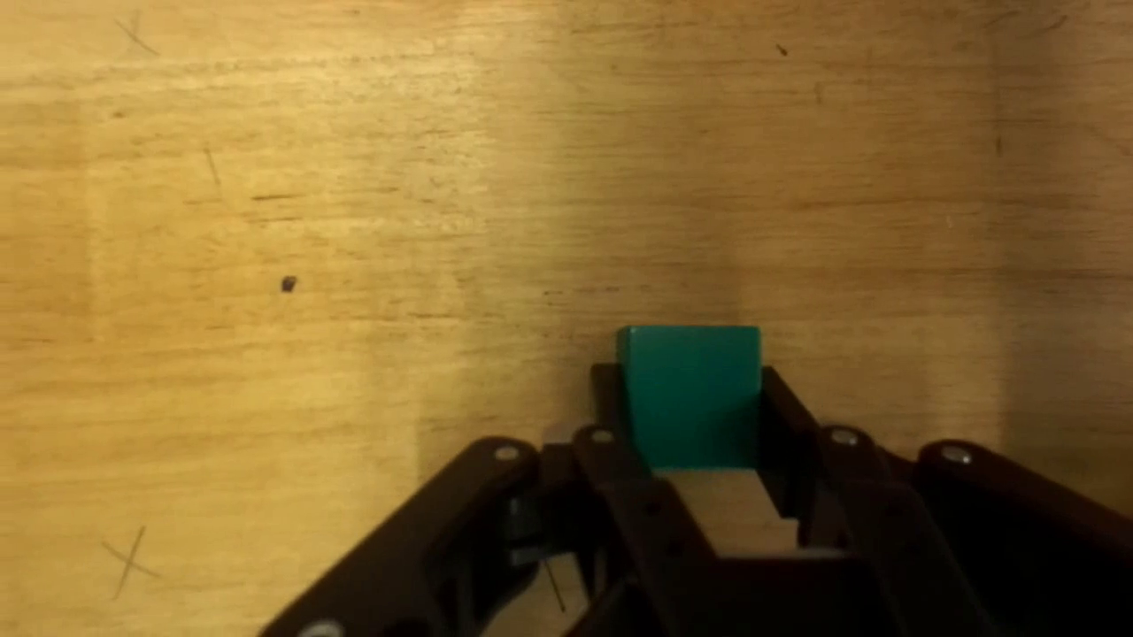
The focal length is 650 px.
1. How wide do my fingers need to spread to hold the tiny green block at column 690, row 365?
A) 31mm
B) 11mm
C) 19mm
A)
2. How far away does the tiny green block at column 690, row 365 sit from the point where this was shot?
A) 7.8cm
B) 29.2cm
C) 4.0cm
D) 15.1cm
D)
